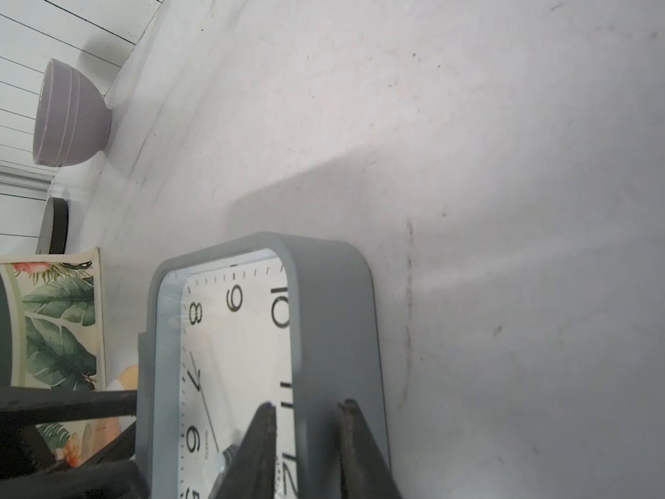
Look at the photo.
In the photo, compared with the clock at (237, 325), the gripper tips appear lower.
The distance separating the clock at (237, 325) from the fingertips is 5 centimeters.
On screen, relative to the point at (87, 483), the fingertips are higher.
